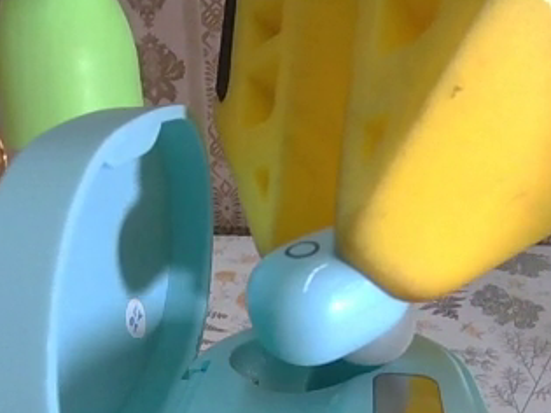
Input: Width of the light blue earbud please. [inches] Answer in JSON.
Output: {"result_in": 0.5}
